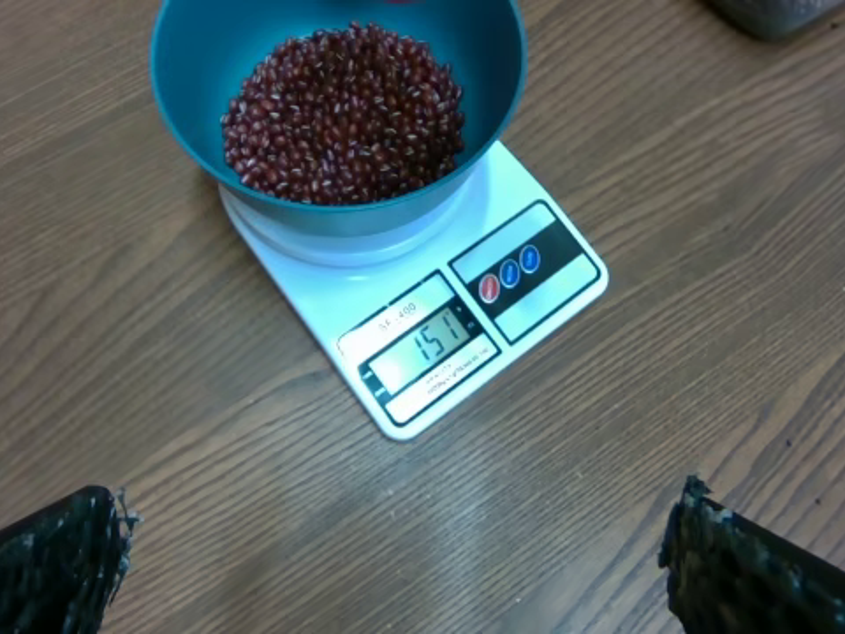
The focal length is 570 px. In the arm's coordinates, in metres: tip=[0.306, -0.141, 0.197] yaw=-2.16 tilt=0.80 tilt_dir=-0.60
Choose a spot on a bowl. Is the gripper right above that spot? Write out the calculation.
Bowl: pixel (215, 37)
Where the gripper would land: (394, 522)
Error right in the image ≈ -0.093 m
Error up in the image ≈ 0.229 m
Image right, in the arm's axes = (cos(yaw), sin(yaw)) = (cos(-2.16), sin(-2.16)) = (-0.556, -0.831)
Image up, in the arm's axes = (-sin(yaw), cos(yaw)) = (0.831, -0.556)
Move = error right * image right + error up * image up = -0.093 * (-0.556, -0.831) + 0.229 * (0.831, -0.556) = (0.242, -0.050) m
Goal = tip + move = (0.306, -0.141) + (0.242, -0.050) = (0.548, -0.191) m
Length of the move = sqrt(0.242^2 + (-0.050)^2) = 0.247 m
Lined up (within 0.02 m)? 0.247 >= 0.02, so no
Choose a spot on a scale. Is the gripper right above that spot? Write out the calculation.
Scale: pixel (426, 300)
Where the gripper would land: (394, 522)
Error right in the image ≈ 0.016 m
Error up in the image ≈ 0.111 m
Image right, in the arm's axes = (cos(yaw), sin(yaw)) = (cos(-2.16), sin(-2.16)) = (-0.556, -0.831)
Image up, in the arm's axes = (-sin(yaw), cos(yaw)) = (0.831, -0.556)
Move = error right * image right + error up * image up = 0.016 * (-0.556, -0.831) + 0.111 * (0.831, -0.556) = (0.083, -0.075) m
Goal = tip + move = (0.306, -0.141) + (0.083, -0.075) = (0.389, -0.216) m
Length of the move = sqrt(0.083^2 + (-0.075)^2) = 0.112 m
Lined up (within 0.02 m)? 0.112 >= 0.02, so no
